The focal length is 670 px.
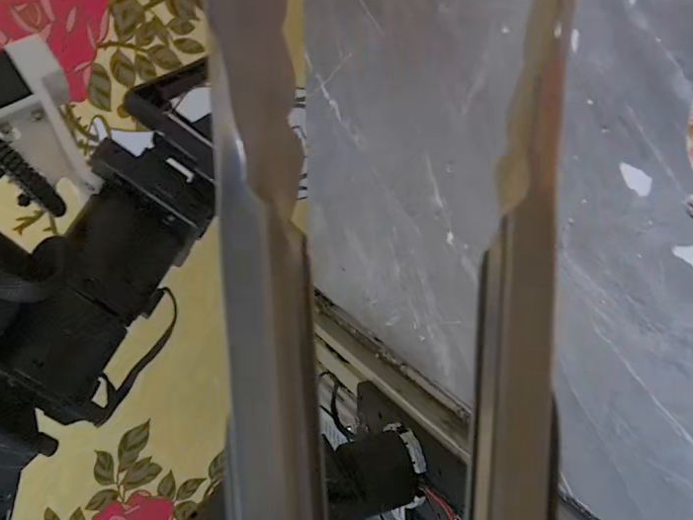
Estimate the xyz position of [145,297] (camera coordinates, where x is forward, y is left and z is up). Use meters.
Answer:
(0.386, 0.112, -0.021)

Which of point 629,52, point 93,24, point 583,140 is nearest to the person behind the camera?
point 629,52

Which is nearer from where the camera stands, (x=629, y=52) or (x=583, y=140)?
(x=629, y=52)

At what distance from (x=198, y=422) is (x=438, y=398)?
1.354ft

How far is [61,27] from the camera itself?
637 mm

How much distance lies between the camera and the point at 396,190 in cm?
54.5

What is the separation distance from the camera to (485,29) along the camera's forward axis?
420 mm

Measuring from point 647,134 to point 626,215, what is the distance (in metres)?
0.04

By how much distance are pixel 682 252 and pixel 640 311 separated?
0.04 m

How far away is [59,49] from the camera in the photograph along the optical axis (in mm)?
642

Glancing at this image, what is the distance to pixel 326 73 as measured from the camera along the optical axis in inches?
24.67

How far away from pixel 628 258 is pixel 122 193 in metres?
0.28

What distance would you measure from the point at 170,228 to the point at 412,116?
0.21 meters

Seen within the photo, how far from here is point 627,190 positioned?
34.2 cm

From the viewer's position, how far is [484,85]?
1.412 feet

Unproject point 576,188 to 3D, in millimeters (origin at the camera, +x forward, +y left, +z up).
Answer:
(373, -131, 37)

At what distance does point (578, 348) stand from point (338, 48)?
0.34 m

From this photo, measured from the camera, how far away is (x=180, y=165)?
0.37 metres

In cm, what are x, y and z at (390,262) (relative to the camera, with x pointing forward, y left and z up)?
(57.7, -4.1, -0.4)

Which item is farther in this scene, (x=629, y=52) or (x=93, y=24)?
(x=93, y=24)

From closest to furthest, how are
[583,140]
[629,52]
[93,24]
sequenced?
[629,52] → [583,140] → [93,24]

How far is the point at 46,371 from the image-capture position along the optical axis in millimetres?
353
